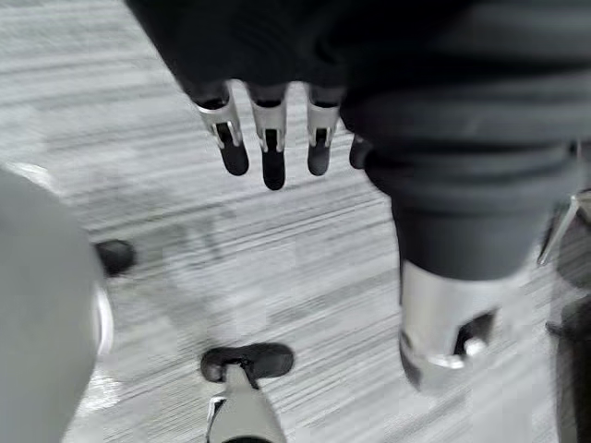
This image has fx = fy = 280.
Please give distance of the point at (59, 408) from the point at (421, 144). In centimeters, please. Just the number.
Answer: 29.5
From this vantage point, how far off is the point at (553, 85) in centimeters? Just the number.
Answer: 6.6
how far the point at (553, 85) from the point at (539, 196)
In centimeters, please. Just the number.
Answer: 3.2
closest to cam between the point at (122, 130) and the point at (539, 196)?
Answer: point at (539, 196)
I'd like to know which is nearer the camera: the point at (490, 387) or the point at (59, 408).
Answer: point at (59, 408)
